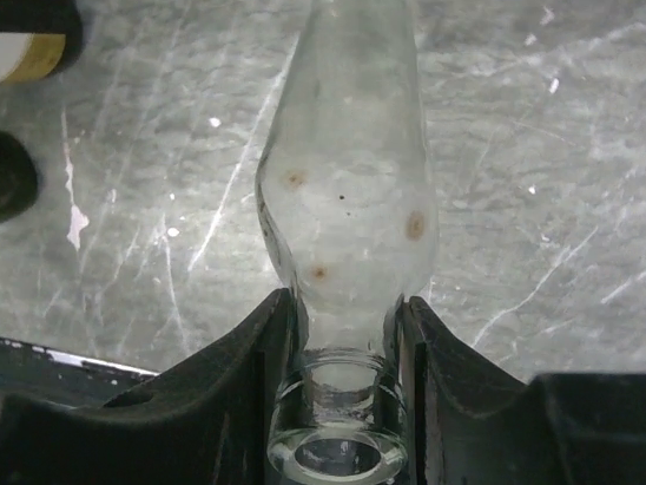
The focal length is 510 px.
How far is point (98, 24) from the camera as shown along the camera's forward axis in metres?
0.36

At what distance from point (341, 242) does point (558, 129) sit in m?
0.24

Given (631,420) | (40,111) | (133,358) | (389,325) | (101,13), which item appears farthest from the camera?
(133,358)

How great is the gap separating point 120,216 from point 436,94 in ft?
0.84

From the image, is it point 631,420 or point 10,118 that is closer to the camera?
point 631,420

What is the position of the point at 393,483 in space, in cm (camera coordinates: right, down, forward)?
(6.1, 20.7, 43.6)

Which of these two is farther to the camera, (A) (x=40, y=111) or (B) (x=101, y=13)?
(A) (x=40, y=111)

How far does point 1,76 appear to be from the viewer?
319 mm

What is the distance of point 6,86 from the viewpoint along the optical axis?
39.3cm

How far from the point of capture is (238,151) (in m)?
0.37

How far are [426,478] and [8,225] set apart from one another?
1.470 feet

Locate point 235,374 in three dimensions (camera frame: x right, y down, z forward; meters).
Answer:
(-0.014, 0.022, 0.086)

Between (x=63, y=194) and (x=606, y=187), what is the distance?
1.307 feet

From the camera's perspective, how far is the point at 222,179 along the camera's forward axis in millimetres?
379

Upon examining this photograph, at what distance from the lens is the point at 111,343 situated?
0.46m

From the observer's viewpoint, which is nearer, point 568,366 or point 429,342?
point 429,342

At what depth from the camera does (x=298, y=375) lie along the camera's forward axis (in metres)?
0.13

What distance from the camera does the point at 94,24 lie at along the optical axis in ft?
1.18

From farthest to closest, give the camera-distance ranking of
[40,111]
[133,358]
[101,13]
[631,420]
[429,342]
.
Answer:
[133,358] → [40,111] → [101,13] → [429,342] → [631,420]

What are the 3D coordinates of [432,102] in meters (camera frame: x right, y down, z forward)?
(0.071, -0.091, 0.324)

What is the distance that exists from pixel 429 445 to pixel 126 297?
400 mm

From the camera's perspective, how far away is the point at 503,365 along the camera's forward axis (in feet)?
1.25

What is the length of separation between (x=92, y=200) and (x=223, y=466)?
14.83 inches
